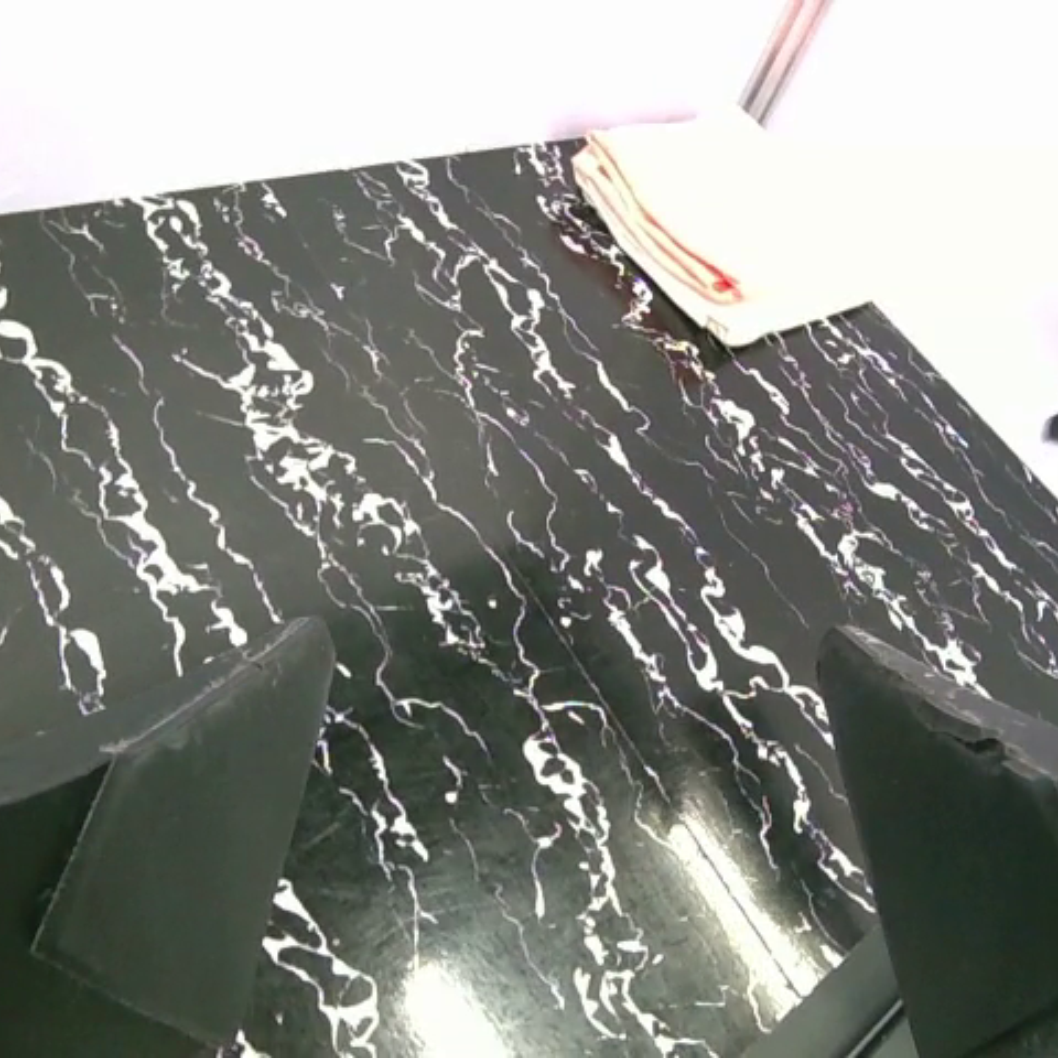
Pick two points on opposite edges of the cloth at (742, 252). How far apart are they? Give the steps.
Actual size ≈ 23.4 cm
Edge pixels: (651, 125), (794, 325)
Size in pixels = sqrt((794 - 651)^2 + (325 - 125)^2) = 246 px
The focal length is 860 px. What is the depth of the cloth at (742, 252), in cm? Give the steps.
Depth = focal length * actual size / size in pixels = 860 * 23.4 / 246 = 81.8 cm
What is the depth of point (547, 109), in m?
0.810
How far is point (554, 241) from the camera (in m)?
0.763
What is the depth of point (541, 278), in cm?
73.2
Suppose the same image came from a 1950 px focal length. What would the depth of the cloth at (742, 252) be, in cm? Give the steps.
Depth = focal length * actual size / size in pixels = 1950 * 23.4 / 246 = 185.5 cm
